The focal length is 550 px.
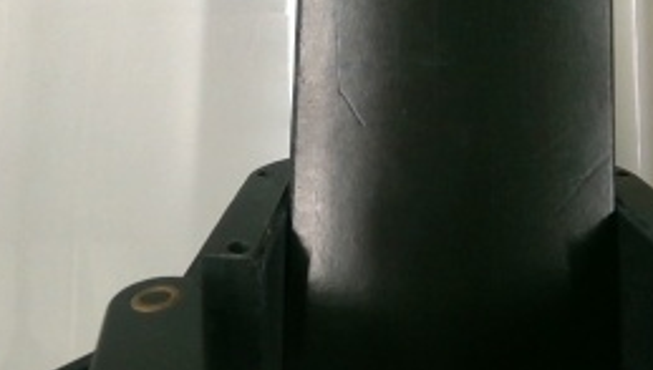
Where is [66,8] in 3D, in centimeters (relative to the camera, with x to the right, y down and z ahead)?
(-7.0, -4.8, 15.3)

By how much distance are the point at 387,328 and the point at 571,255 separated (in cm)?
3.0

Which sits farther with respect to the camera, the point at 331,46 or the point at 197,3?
the point at 197,3

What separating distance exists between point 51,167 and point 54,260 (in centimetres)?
2.5

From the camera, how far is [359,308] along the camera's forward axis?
8.3cm

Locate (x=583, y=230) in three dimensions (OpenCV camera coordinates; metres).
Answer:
(0.039, 0.007, 0.079)

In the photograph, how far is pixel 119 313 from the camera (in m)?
0.068

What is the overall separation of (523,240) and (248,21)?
0.316ft

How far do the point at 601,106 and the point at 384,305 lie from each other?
0.150 ft

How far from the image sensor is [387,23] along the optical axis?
0.086m

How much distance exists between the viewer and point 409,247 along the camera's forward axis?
0.269 feet

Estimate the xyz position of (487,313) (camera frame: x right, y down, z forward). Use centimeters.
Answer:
(2.4, 1.9, 7.9)

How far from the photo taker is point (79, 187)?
0.150 m

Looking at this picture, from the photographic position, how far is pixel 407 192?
8.3 cm

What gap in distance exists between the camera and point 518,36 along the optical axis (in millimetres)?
82

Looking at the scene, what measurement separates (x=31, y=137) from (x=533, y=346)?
0.137 metres

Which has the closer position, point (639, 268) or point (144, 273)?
point (639, 268)

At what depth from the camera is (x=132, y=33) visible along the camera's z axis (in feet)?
0.491

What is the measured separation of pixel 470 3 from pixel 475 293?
0.045 m

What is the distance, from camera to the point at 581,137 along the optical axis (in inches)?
3.18
